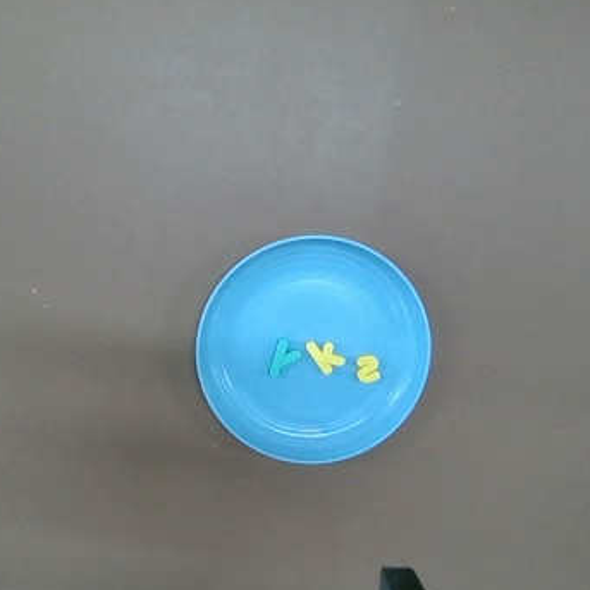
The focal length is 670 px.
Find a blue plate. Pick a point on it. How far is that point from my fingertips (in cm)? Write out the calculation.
Where the fingertips would meet: at (185, 583), depth ~ 16.4 cm
Blue plate: at (315, 339), depth ~ 58.2 cm
Forward = object depth - fingertip depth = 58.2 - 16.4 = 41.8 cm
Right of the fingertips ~ 8.7 cm
Down from the fingertips ~ -5.5 cm
Distance = sqrt(forward**2 + right**2 + down**2) = sqrt(41.8**2 + 8.7**2 + (-5.5)**2) = 43.0 cm
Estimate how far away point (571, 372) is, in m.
0.590
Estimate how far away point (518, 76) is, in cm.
54.6
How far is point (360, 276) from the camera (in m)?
0.569
